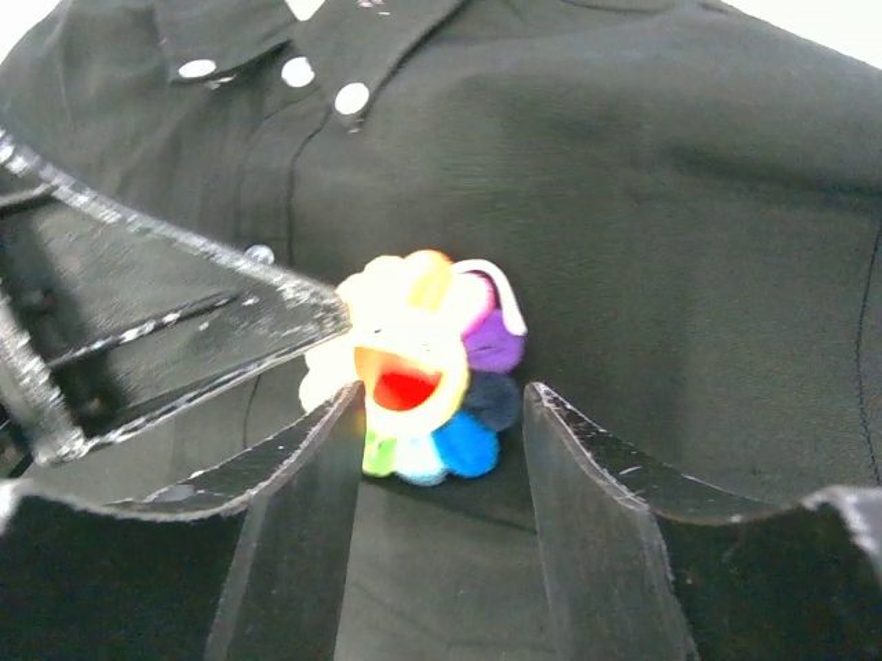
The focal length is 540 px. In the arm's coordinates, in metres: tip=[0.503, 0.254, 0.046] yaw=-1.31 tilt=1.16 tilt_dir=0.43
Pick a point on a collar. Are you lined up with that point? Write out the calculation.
Collar: at (353, 42)
Going straight down, the gripper lands at: (445, 396)
Offset right in the image ≈ -0.037 m
Offset up in the image ≈ 0.132 m
Image right, in the arm's axes = (cos(yaw), sin(yaw)) = (cos(-1.31), sin(-1.31)) = (0.258, -0.966)
Image up, in the arm's axes = (-sin(yaw), cos(yaw)) = (0.966, 0.258)
Move = offset right × image right + offset up × image up = -0.037 × (0.258, -0.966) + 0.132 × (0.966, 0.258) = (0.118, 0.070) m
New position = tip + move = (0.503, 0.254) + (0.118, 0.070) = (0.621, 0.324) m
Length of the move = √(0.118² + 0.070²) = 0.137 m
Lined up (within 0.02 m)? 0.137 ≥ 0.02, so no
